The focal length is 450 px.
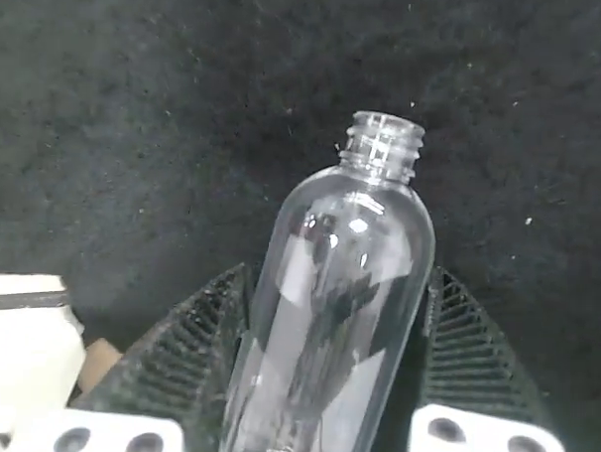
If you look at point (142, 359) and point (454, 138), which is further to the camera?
point (454, 138)

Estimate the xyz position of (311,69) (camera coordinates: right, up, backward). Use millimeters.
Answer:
(3, 48, -136)

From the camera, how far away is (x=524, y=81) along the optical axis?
0.13m

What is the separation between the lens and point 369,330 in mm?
107

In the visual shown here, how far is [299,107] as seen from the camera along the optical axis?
13.7 cm

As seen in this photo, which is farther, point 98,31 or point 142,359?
point 98,31

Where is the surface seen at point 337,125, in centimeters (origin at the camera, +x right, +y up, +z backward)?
(1.1, 3.1, -13.7)

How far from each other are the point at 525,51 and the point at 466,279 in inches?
2.70

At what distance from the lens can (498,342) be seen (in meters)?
0.10

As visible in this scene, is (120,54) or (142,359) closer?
(142,359)

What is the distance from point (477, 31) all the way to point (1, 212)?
0.16 metres

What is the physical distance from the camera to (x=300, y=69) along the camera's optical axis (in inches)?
5.37

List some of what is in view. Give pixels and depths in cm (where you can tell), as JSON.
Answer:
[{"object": "black table cloth", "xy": [133, 107], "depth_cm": 14.3}, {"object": "clear plastic bottle", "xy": [330, 317]}]

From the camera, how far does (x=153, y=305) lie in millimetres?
150

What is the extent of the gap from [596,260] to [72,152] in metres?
0.17

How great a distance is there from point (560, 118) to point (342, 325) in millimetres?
89

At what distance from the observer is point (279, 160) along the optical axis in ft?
0.46

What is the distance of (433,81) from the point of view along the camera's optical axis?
13.4cm
